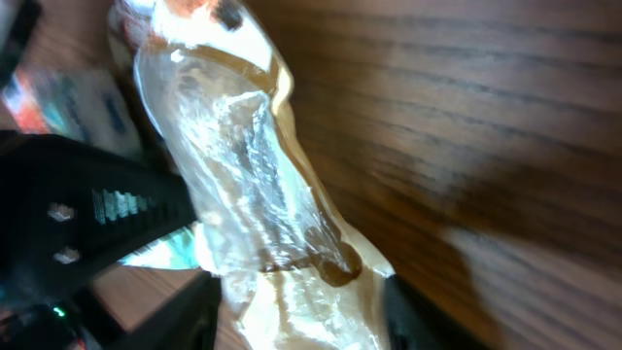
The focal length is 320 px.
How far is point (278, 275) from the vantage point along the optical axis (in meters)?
0.120

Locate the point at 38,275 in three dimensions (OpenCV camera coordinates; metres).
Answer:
(-0.113, 0.043, 0.130)

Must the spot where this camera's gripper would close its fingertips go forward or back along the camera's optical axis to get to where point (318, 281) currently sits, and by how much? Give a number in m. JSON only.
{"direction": "forward", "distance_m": 0.021}

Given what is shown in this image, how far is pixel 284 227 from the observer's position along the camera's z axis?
4.55 inches

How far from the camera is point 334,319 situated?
0.113 metres

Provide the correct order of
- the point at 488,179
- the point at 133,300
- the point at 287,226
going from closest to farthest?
the point at 488,179, the point at 287,226, the point at 133,300

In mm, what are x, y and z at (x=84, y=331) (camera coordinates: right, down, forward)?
(-305, 214, 424)

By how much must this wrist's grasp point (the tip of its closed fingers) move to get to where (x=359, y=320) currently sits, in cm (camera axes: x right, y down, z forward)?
(1.8, 1.7, 1.6)

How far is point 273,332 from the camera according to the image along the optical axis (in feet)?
0.402

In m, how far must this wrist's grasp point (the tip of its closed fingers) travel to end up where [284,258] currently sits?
0.025

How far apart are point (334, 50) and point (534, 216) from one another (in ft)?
0.261

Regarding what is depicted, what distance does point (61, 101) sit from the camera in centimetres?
17.9

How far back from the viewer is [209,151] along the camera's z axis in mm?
113

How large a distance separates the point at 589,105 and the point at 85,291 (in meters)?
0.570

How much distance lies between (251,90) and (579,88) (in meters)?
0.089

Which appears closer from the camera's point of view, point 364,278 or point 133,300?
point 364,278

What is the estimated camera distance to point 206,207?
0.417ft

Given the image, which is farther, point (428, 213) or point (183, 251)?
point (183, 251)

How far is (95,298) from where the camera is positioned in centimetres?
44.4

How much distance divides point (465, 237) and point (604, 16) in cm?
6.7

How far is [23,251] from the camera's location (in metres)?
0.126

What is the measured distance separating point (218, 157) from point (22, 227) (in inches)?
3.43

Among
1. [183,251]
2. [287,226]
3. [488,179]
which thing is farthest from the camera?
[183,251]

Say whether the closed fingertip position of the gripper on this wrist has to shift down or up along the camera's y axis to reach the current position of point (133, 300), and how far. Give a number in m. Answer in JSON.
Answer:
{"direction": "down", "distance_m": 0.105}

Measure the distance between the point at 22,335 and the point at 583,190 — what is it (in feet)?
1.884

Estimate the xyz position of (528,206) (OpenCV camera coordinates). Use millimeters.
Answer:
(63, 9, 90)

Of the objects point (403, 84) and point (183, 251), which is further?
point (183, 251)
